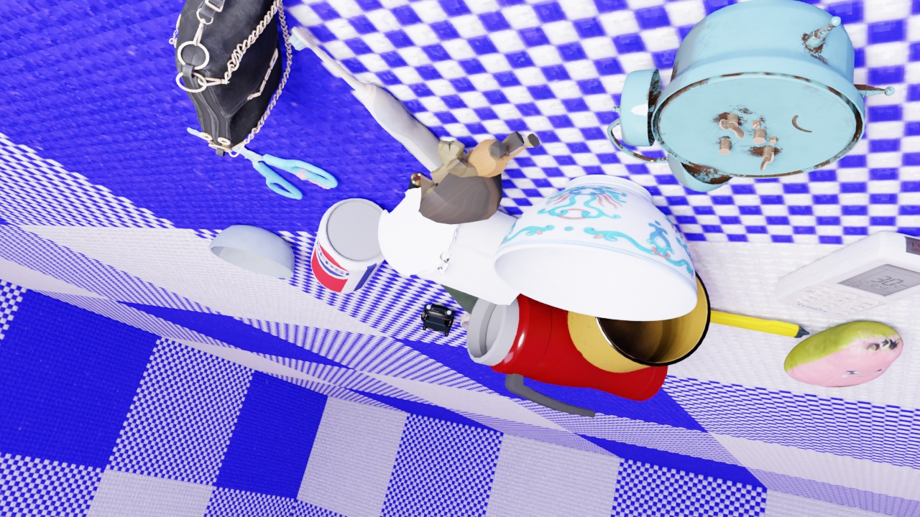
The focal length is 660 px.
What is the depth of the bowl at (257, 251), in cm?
82.2
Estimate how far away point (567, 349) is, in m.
0.629
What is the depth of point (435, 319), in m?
0.928
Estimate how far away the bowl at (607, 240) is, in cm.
48.1
